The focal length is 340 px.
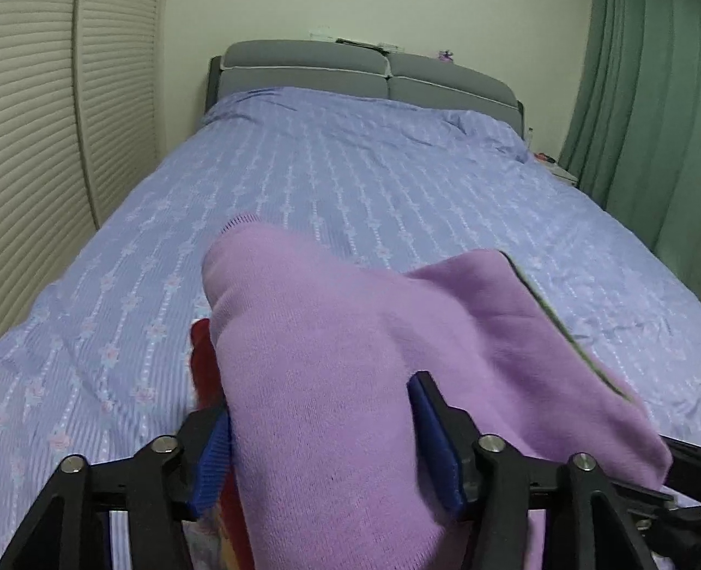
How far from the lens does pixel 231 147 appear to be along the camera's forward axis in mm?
892

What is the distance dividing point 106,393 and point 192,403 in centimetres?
9.4

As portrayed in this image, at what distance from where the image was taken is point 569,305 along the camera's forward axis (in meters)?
0.497

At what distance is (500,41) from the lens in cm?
167.4

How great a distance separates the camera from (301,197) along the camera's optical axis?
65.1cm

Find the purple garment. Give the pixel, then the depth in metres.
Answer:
(330,415), 0.088 metres

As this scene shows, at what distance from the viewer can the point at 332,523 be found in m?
0.067

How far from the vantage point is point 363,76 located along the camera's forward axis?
157.3 cm

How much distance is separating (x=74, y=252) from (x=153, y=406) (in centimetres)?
131.0

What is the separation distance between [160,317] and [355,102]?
56.51 inches

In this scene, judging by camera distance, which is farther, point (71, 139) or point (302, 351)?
point (71, 139)

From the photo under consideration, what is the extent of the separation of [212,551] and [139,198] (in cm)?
66.3

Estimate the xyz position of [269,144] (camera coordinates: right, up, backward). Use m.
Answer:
(-0.235, 0.421, -0.924)

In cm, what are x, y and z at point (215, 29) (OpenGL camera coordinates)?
(-78.8, 159.0, -150.4)

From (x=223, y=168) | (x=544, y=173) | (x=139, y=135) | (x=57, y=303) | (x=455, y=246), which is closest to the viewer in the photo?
(x=57, y=303)

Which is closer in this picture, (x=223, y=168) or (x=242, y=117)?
(x=223, y=168)

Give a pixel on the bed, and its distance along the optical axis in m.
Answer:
(340, 169), 0.799 m

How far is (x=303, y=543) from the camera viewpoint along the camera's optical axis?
0.065 meters

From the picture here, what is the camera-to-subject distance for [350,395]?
0.093m
